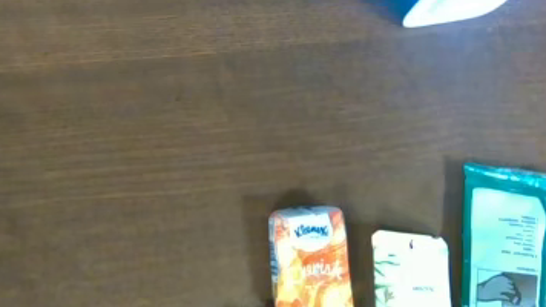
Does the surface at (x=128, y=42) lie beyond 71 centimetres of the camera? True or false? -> False
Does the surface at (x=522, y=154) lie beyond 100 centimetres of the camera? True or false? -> False
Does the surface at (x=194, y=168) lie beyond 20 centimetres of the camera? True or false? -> True
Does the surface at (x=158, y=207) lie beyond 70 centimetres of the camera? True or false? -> False
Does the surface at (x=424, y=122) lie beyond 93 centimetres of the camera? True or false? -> False
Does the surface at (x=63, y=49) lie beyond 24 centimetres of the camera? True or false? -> True
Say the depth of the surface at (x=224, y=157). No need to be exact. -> Approximately 38 centimetres
